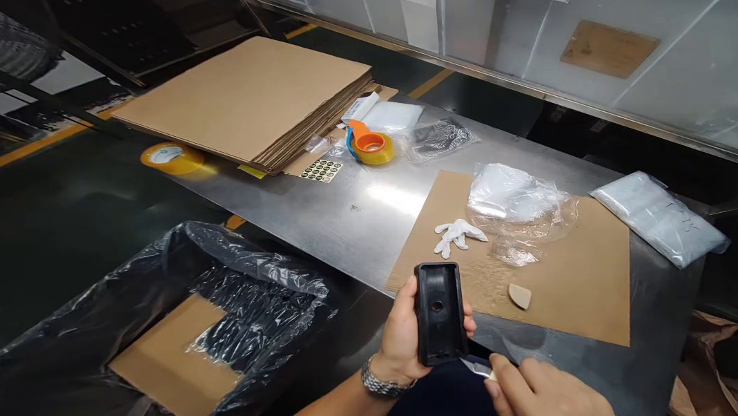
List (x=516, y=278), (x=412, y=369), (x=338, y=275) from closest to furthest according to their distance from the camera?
(x=412, y=369) < (x=516, y=278) < (x=338, y=275)

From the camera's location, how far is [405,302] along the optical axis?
0.694ft

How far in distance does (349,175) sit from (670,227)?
0.857 meters

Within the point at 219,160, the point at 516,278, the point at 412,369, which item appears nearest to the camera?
the point at 412,369

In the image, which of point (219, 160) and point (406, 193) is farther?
point (219, 160)

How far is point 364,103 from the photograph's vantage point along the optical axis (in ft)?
2.378

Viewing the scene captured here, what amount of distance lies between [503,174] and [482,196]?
0.380 feet

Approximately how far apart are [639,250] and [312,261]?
0.971m

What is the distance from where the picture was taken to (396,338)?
19.8 centimetres

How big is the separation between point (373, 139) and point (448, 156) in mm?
217

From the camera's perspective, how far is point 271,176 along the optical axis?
2.458 ft

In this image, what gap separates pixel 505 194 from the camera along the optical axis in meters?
0.490

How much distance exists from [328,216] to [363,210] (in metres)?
0.092

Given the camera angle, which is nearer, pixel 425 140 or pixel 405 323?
pixel 405 323

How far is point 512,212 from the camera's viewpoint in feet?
1.544

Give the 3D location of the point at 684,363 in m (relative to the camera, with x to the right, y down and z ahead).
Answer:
(0.949, 0.653, 0.358)

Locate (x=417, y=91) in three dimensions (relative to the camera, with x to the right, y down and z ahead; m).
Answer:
(0.413, -1.297, 1.898)

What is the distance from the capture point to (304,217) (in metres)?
0.660

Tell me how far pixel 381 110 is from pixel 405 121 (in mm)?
93

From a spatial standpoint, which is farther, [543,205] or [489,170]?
[489,170]

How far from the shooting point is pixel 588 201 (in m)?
0.432

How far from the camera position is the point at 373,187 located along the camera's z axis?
63.9 centimetres

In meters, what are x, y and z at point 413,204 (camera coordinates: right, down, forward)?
(0.116, -0.011, 0.579)
